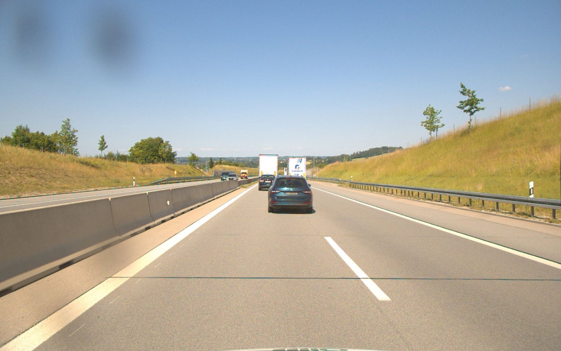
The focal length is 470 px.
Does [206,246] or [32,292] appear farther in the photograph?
[206,246]

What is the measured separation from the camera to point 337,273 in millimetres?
7460

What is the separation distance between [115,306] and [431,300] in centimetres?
381

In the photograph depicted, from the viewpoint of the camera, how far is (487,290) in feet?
21.0

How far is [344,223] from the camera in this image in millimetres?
14832

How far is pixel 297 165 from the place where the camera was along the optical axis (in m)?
69.2

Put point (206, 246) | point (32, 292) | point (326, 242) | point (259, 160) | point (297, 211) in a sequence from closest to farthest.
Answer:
point (32, 292) < point (206, 246) < point (326, 242) < point (297, 211) < point (259, 160)

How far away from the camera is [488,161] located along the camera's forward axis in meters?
30.4

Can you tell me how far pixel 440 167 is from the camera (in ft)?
122

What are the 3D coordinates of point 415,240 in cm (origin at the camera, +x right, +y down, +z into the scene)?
(312, 154, 1126)

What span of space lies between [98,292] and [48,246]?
2.30m

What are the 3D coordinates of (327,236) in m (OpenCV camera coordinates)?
(1.07, 1.52, 11.79)

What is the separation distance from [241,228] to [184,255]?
468 centimetres

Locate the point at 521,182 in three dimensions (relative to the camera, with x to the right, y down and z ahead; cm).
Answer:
(1171, 45, 2339)

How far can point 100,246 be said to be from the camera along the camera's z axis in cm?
966

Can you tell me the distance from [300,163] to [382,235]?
187ft

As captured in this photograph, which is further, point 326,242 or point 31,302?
point 326,242

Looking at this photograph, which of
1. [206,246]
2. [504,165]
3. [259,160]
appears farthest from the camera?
[259,160]

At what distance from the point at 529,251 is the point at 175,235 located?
26.3ft

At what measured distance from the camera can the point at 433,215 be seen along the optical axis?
1854 centimetres

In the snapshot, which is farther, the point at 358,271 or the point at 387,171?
the point at 387,171

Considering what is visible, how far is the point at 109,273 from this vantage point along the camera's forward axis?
734cm

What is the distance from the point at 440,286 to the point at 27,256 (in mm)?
6027
